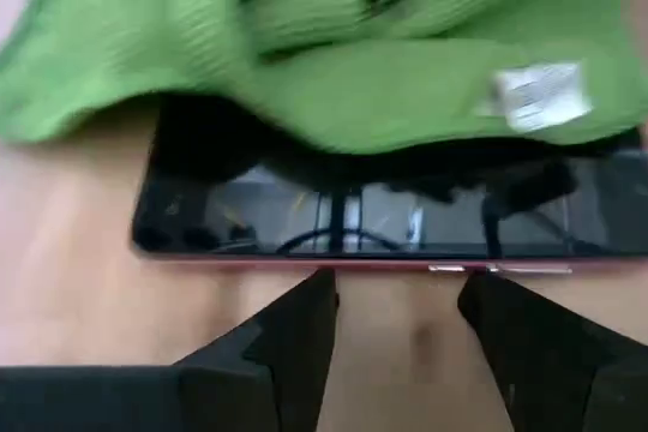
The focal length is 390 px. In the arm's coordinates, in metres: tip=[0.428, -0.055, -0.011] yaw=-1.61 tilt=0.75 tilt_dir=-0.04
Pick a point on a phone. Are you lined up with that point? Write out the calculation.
Phone: at (395, 209)
Going straight down, the gripper lands at: (410, 287)
Gap right in the picture ≈ -0.004 m
Gap up in the picture ≈ 0.021 m
Picture right, in the arm's axes = (cos(yaw), sin(yaw)) = (cos(-1.61), sin(-1.61)) = (-0.039, -0.999)
Picture up, in the arm's axes = (-sin(yaw), cos(yaw)) = (0.999, -0.039)
Move = gap right · picture right + gap up · picture up = -0.004 · (-0.039, -0.999) + 0.021 · (0.999, -0.039) = (0.021, 0.003) m
Target = tip + move = (0.428, -0.055) + (0.021, 0.003) = (0.449, -0.052) m
Distance to move = √(0.021² + 0.003²) = 0.021 m
Lined up (within 0.02 m)? 0.021 ≥ 0.02, so no
